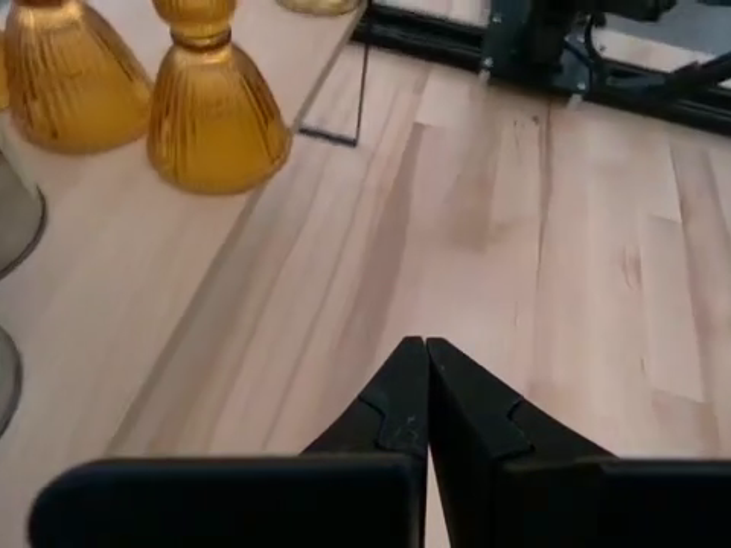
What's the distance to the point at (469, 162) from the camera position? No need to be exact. 49 cm
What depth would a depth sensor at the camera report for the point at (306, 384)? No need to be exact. 34 cm
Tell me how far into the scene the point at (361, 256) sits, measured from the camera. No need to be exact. 40 cm
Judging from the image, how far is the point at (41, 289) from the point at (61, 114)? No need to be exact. 9 cm
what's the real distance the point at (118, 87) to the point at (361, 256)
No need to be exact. 22 cm
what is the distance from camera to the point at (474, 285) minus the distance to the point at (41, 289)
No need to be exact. 20 cm
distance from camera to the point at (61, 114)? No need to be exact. 23 cm
